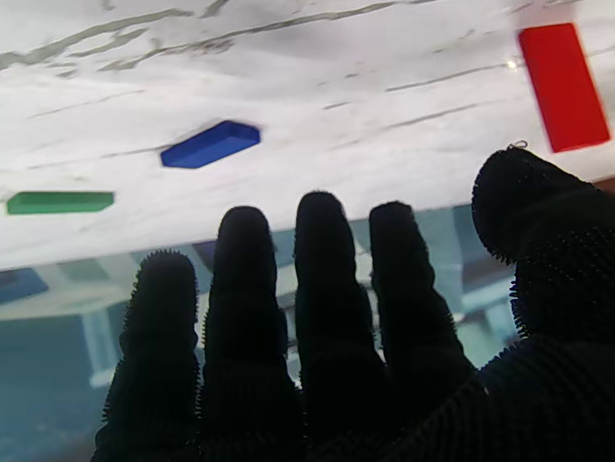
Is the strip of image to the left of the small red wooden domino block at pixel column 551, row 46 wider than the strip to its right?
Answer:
Yes.
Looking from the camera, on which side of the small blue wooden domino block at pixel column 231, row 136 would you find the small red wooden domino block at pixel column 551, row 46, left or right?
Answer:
Right.
